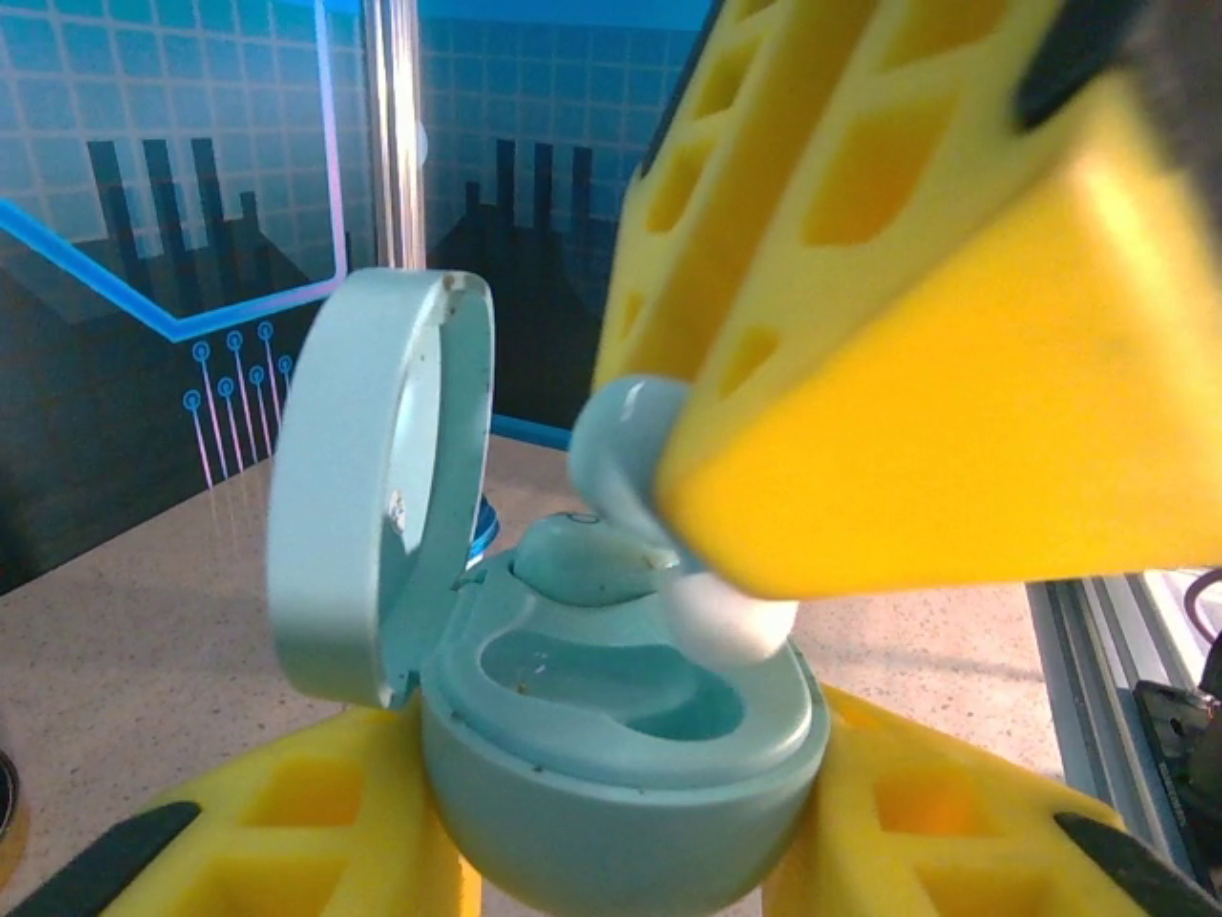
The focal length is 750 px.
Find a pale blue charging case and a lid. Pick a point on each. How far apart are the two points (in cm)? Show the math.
Pale blue charging case: at (617, 778), depth: about 5.5 cm
Lid: at (384, 430), depth: about 5.5 cm
Gap across the image: about 3.1 cm
Depth gap = 5.5 - 5.5 = 0.0 cm
Straight-line distance = sqrt(gap across the image^2 + depth gap^2) = sqrt(3.1^2 + 0.0^2) = 3.1 cm
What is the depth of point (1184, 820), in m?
0.413
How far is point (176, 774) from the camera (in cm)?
40.2
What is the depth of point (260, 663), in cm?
48.2
